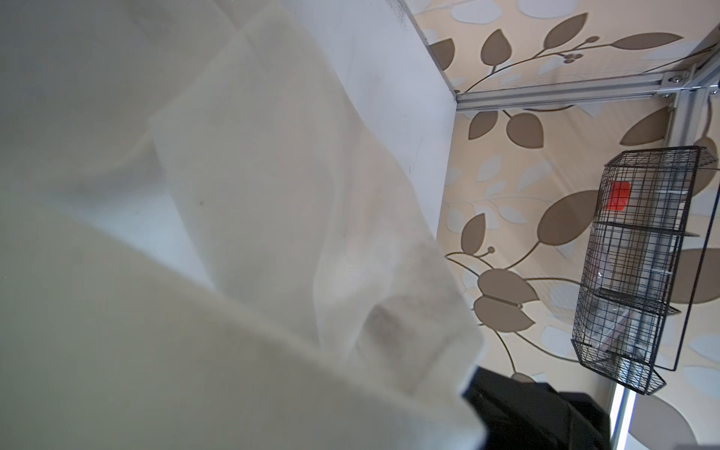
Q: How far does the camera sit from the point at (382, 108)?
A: 13.7 in.
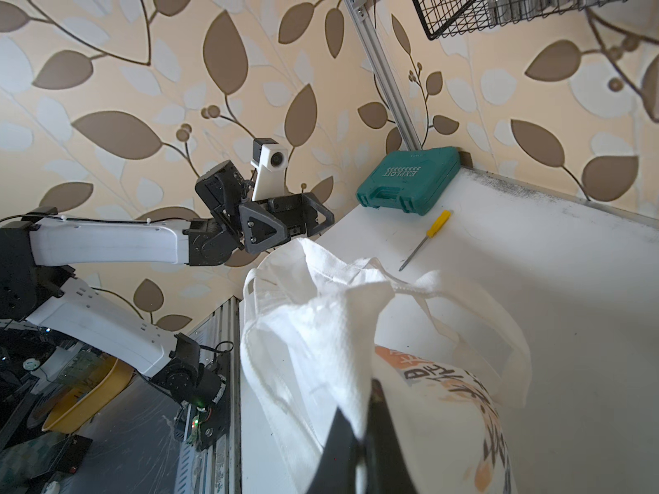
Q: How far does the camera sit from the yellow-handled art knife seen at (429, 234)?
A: 22.4 in.
